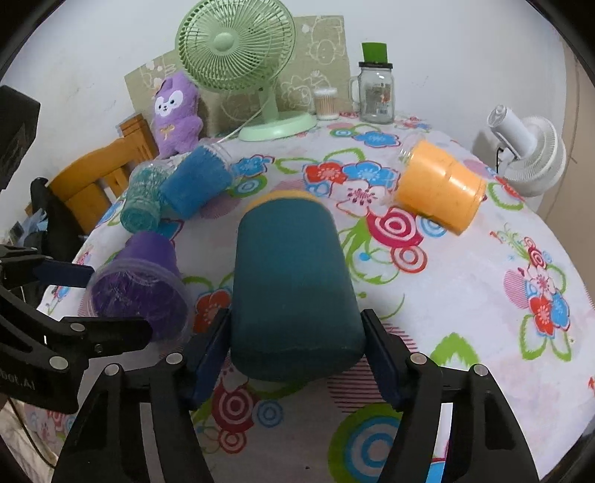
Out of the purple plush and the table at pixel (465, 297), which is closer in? the table
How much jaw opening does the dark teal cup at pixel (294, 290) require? roughly 0.059 meters
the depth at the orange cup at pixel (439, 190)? roughly 0.152 meters
